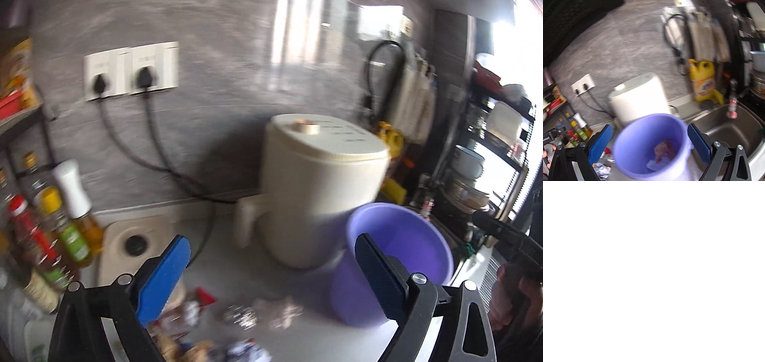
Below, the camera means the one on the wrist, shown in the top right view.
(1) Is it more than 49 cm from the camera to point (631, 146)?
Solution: no
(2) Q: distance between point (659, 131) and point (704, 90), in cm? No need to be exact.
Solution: 33 cm
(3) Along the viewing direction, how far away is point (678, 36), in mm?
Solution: 429 mm
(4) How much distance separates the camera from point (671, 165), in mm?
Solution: 123 mm
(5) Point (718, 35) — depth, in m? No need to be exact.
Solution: 0.35 m
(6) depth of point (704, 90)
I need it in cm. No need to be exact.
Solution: 46 cm
